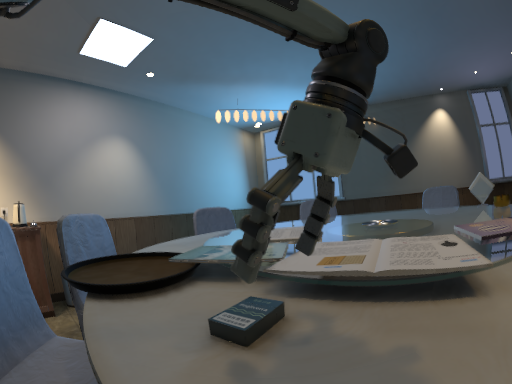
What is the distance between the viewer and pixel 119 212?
8.585 ft

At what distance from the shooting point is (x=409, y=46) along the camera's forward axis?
6.579ft

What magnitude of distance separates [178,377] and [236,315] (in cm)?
11.0

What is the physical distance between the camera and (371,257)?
365mm

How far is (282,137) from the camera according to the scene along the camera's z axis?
0.672 feet

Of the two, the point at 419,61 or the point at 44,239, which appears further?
the point at 419,61

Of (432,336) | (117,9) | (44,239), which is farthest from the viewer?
(44,239)

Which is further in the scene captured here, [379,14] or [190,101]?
[190,101]

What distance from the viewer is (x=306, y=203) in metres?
2.466

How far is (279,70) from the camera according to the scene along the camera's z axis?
273.8cm

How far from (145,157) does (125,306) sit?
3063mm

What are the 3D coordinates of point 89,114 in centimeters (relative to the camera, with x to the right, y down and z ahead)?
(-206.1, -95.9, 231.6)

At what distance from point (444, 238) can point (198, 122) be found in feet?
13.180

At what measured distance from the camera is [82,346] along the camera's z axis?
1.721ft

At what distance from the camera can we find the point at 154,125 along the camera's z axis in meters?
3.160

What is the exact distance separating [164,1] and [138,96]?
5.985ft

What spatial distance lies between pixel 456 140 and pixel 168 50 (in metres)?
4.502

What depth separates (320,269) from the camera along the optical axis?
0.348m

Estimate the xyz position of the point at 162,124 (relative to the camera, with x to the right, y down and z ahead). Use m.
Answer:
(-1.411, -1.018, 3.283)

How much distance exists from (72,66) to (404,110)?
5.027 m

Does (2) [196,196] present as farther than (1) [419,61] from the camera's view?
Yes

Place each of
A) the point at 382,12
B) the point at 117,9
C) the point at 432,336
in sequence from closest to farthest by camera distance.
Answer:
the point at 432,336 < the point at 117,9 < the point at 382,12

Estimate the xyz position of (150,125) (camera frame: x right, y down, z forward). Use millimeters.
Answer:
(-1527, -962, 3102)
